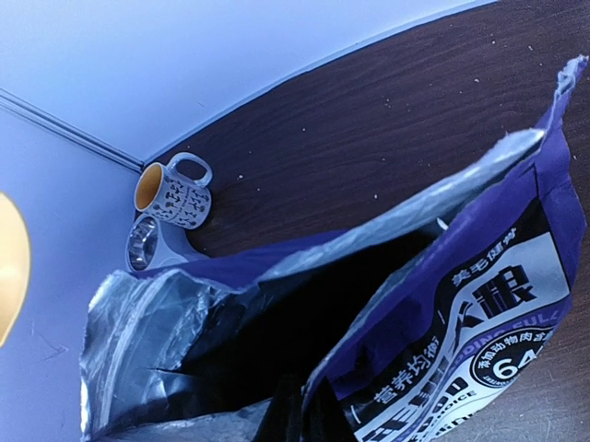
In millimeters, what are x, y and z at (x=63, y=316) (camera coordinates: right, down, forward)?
(-515, 212, 523)

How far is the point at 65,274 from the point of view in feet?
1.834

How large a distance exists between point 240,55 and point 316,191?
0.312m

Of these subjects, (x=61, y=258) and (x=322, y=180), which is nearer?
(x=322, y=180)

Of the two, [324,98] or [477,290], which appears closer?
[477,290]

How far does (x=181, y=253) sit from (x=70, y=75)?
1.511 ft

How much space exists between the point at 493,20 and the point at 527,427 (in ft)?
1.853

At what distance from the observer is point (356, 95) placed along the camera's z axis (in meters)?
0.463

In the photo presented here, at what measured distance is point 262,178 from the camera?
1.682 ft

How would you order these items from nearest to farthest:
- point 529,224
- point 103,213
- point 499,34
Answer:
point 529,224
point 499,34
point 103,213

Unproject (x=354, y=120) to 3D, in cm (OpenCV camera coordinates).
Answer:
(8.2, -14.8, 45.0)

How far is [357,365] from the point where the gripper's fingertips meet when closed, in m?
0.023

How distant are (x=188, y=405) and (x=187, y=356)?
2.6 centimetres

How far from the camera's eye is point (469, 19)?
0.391 meters

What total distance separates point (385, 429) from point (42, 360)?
0.690m

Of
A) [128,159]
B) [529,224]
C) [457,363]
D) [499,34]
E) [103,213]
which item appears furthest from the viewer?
[128,159]

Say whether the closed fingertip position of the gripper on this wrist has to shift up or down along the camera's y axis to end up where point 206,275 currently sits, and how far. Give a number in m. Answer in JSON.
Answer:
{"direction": "up", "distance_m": 0.035}

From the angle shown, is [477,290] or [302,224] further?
[302,224]

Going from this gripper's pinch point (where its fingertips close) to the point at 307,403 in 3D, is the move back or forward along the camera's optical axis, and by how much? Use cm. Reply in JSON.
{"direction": "back", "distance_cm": 1.7}

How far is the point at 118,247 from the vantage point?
2.310 feet

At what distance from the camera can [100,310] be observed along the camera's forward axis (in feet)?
0.301

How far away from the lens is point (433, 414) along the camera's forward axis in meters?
0.154

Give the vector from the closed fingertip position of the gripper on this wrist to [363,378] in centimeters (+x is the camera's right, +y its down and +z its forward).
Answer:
(2.3, 0.6, 1.4)

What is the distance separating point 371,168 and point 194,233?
0.345 m

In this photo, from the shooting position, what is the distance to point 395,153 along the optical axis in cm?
39.8

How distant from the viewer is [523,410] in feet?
0.735

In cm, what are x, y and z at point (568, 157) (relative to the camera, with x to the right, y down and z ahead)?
(9.4, -2.1, 8.0)
